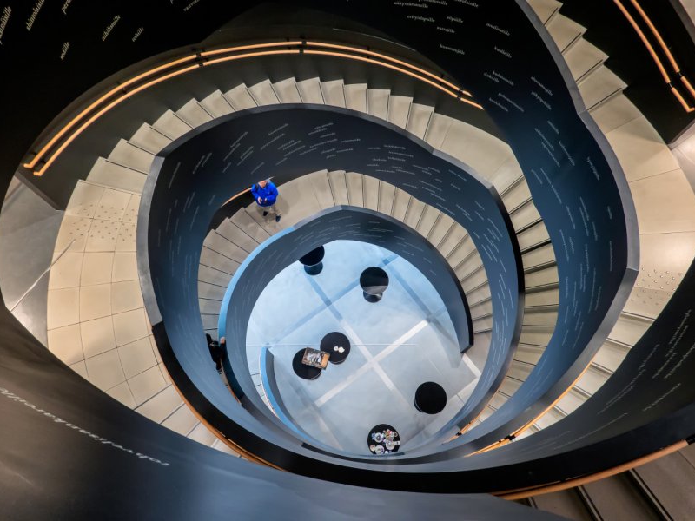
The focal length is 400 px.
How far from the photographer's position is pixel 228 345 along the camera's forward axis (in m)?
7.11

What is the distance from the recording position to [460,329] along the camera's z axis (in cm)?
1080

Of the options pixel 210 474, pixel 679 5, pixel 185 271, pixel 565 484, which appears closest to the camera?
pixel 210 474

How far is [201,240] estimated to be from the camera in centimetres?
736

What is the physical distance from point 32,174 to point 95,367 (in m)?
2.65

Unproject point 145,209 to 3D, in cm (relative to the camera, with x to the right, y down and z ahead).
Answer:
(-240, -61, 466)

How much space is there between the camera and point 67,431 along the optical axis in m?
1.72

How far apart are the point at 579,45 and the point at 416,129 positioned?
3.18 m

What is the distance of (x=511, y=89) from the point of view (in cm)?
535

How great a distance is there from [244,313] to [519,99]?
6.97m

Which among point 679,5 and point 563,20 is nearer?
point 679,5

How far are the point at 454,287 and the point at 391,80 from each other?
199 inches

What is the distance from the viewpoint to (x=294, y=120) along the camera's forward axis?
23.7 ft

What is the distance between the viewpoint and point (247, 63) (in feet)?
24.6

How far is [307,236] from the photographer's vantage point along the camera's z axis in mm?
10061

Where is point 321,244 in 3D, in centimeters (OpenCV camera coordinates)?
(-76, -46, 1123)

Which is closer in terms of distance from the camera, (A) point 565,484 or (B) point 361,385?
(A) point 565,484

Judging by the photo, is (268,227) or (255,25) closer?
(255,25)

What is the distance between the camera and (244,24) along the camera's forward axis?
673 centimetres

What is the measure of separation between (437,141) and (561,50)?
2.85 metres

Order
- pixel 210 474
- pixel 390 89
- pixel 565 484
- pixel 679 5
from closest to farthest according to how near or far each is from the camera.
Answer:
pixel 210 474 < pixel 565 484 < pixel 679 5 < pixel 390 89

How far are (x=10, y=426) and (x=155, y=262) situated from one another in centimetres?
372

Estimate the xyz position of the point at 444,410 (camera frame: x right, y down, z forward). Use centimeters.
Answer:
(253, 392, 1042)
